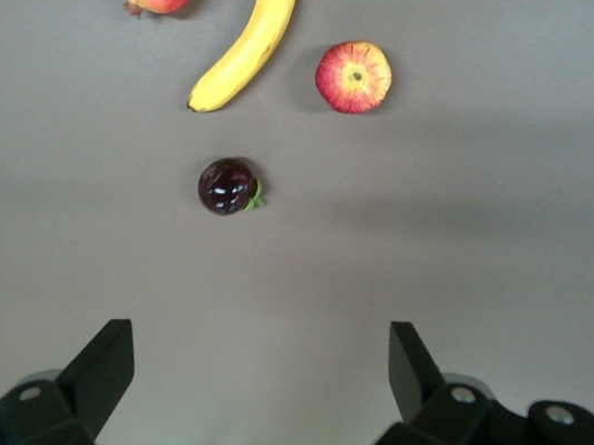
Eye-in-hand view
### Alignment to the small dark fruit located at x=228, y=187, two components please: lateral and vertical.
2.0in to the left, 1.2in up

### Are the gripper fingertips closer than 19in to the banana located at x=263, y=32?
yep

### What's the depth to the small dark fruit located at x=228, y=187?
about 17.5in

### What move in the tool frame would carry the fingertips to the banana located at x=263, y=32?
0.5in to the left, 7.2in up, 10.7in forward

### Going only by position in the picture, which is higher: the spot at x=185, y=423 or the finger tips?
the finger tips

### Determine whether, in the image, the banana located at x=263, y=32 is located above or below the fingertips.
above

